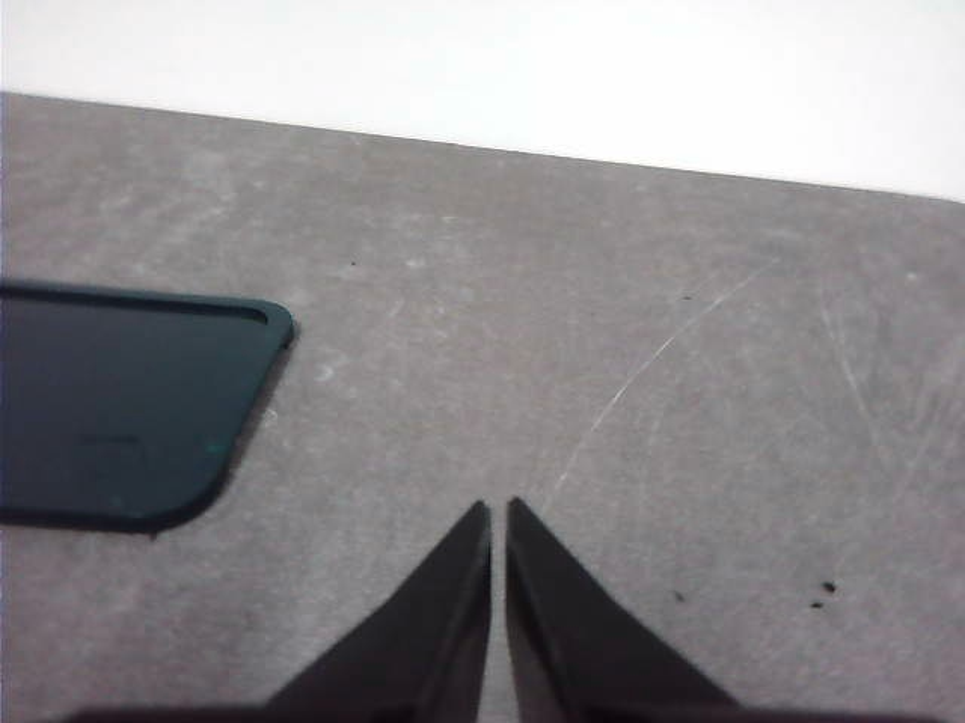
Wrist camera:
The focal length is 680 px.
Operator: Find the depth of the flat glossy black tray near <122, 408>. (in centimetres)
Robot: 30.2 centimetres
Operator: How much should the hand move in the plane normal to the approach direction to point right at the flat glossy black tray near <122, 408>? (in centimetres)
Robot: left: 16.5 centimetres and down: 5.7 centimetres
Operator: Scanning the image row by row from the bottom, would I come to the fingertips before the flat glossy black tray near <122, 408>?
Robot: yes
